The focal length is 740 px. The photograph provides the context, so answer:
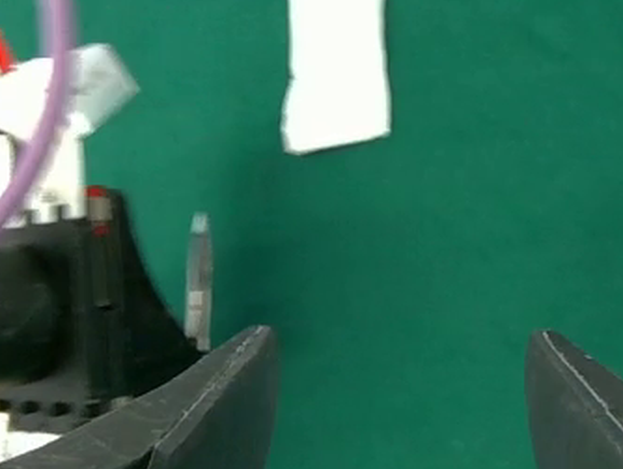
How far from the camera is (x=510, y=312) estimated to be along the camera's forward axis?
1.034 feet

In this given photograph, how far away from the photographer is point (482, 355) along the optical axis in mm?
318

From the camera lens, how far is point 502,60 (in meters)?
0.346

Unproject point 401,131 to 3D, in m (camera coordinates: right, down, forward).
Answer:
(0.046, -0.051, 0.367)

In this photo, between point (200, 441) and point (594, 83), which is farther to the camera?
point (594, 83)

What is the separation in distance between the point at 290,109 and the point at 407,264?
0.117 m

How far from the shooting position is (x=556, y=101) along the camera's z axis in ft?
1.070

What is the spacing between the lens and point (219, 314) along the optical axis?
0.403m

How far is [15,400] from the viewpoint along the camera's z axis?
30.9 centimetres

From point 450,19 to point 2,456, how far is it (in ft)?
1.150

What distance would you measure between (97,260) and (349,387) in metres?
0.130

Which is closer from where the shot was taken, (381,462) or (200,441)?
(200,441)

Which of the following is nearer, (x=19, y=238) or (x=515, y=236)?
(x=19, y=238)

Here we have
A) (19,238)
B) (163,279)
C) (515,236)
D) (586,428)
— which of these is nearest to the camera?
(586,428)

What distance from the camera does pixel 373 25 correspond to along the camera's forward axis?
39.0cm

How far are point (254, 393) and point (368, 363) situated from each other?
21.7 cm

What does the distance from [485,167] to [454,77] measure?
0.051 metres

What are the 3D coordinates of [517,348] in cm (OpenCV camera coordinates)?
(8.9, 4.9, 31.0)

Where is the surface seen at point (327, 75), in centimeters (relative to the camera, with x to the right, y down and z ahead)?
(0.9, -8.5, 39.9)

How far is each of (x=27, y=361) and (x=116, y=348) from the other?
0.107ft

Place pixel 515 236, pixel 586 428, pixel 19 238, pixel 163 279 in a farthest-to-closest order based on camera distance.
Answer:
pixel 163 279, pixel 515 236, pixel 19 238, pixel 586 428

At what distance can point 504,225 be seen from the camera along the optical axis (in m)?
0.326

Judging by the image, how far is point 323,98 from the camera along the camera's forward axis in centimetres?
39.7
